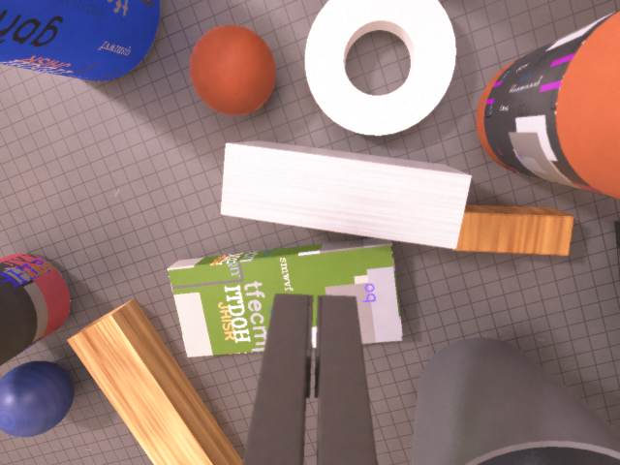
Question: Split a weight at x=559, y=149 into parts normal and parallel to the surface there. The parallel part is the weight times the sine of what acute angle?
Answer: Approx. 89°.

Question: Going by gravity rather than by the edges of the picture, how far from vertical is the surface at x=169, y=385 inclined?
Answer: Approx. 0°.

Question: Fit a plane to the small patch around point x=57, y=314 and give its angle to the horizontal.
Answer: Approx. 90°.

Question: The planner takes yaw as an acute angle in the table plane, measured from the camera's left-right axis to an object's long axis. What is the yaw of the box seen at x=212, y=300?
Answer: Approx. 9°.

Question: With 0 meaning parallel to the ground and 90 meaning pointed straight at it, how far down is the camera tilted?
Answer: Approx. 75°.

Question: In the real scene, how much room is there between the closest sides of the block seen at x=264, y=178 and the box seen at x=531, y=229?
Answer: Approx. 0.5 centimeters.

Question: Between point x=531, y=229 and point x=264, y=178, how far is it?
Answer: Approx. 12.3 centimeters.

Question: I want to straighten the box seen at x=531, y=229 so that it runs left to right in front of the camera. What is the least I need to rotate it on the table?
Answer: Approx. 1°.

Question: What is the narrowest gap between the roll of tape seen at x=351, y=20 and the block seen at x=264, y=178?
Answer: Approx. 1.0 centimeters.

